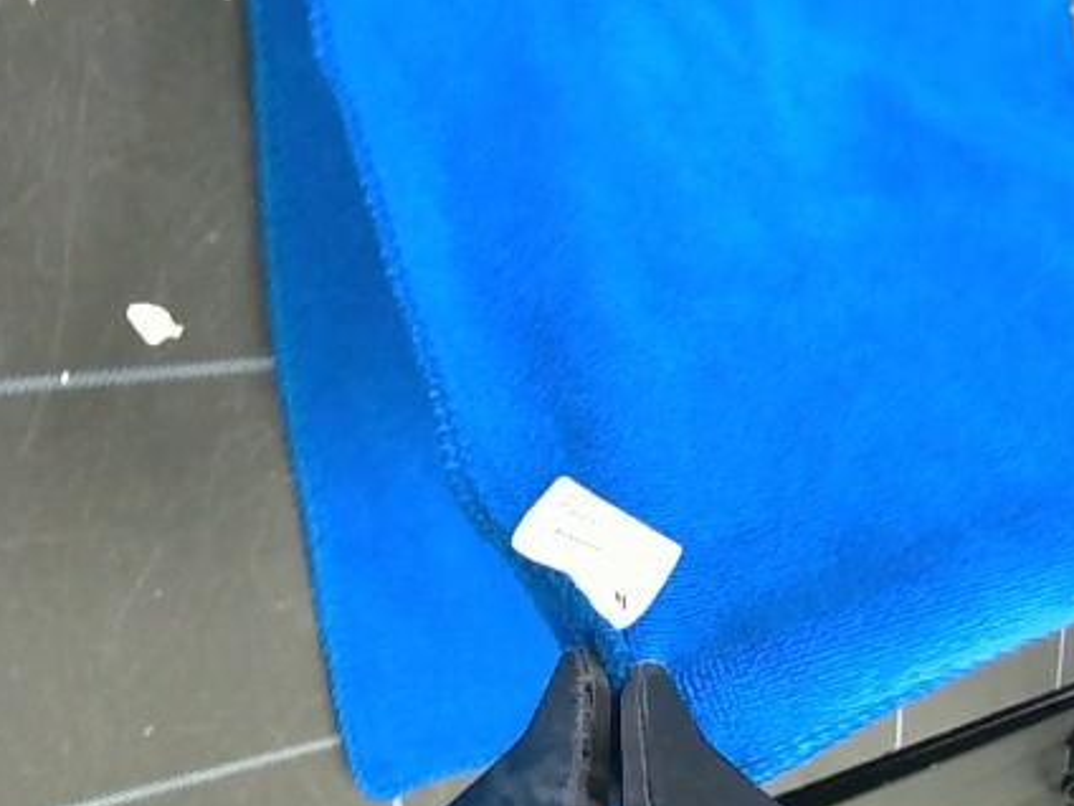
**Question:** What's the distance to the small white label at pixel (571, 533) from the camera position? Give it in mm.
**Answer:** about 156 millimeters

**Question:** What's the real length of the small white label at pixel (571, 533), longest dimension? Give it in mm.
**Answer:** about 24 millimeters

